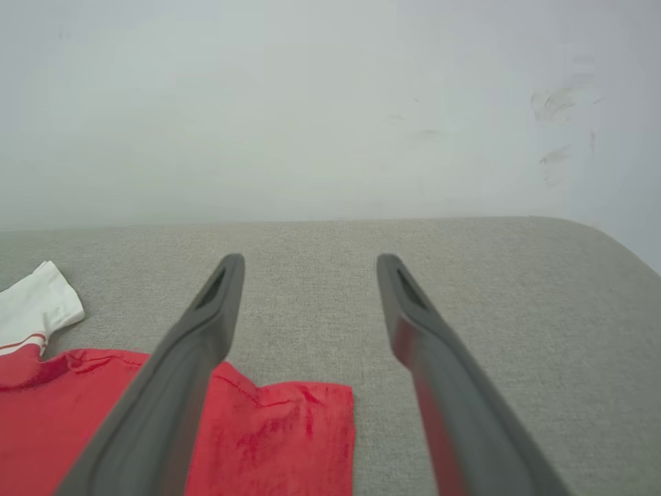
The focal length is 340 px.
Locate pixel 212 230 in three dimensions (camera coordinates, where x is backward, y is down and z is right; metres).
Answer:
(-0.448, -0.025, -0.161)

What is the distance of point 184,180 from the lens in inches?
23.35

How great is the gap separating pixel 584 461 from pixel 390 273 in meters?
0.214

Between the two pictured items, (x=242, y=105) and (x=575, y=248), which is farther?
(x=242, y=105)

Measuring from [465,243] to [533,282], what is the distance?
3.26 inches

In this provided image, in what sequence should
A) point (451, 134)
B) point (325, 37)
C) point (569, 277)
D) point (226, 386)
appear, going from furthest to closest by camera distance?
point (451, 134) > point (325, 37) > point (569, 277) > point (226, 386)

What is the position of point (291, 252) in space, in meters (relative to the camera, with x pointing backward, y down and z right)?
(-0.385, 0.004, -0.045)

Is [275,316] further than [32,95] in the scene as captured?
No

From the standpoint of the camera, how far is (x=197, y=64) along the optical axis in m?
0.490

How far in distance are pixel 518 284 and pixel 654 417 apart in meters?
0.137

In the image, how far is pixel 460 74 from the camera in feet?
1.627

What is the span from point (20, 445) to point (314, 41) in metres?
0.543

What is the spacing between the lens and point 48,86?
50.6 centimetres

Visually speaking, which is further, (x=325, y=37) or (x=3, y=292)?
(x=325, y=37)

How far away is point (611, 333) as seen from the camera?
286 millimetres

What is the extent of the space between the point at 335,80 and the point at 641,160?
51.4 centimetres

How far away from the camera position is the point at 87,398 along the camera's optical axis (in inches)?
9.16

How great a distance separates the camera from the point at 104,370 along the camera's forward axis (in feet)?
0.819

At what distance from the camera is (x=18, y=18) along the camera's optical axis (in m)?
0.452

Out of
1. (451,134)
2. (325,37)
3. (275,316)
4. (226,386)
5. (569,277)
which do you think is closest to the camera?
(226,386)

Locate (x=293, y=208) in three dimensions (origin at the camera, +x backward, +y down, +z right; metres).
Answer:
(-0.621, -0.075, -0.069)

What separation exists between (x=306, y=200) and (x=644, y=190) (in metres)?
0.581

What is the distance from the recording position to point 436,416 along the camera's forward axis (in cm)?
6.7
